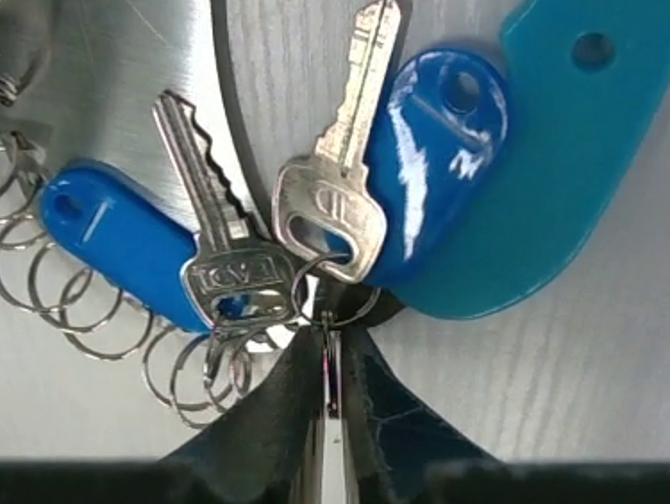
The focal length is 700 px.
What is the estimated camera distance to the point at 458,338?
5.73 inches

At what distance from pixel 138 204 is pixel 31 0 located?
0.138ft

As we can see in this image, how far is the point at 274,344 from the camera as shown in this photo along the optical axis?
154 millimetres

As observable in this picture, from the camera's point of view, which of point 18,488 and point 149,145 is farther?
point 149,145

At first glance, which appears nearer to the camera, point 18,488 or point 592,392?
point 18,488

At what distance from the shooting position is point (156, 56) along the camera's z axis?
0.12 meters

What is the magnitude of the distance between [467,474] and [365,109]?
0.294 ft

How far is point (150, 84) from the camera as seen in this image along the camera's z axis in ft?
0.42

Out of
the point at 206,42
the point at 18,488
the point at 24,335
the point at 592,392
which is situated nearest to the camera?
the point at 18,488

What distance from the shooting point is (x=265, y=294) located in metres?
0.14

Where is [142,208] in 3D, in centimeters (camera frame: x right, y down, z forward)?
(-3.9, -0.9, 14.3)

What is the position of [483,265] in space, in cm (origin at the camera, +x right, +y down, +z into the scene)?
(2.7, 0.3, 12.9)

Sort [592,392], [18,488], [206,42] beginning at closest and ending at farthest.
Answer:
[18,488]
[206,42]
[592,392]

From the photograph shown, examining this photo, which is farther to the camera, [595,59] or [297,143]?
[297,143]

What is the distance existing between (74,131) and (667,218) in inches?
4.43

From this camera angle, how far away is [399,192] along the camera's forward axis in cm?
12.1

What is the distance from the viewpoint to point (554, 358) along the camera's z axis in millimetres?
142

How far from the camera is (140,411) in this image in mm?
190

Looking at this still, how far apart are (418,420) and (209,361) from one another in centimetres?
8.2

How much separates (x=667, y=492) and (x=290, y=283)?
11.0 centimetres

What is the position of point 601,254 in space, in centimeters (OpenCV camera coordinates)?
(4.8, 0.1, 12.5)

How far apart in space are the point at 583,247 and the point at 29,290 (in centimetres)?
12.8

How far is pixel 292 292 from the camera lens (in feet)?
0.46
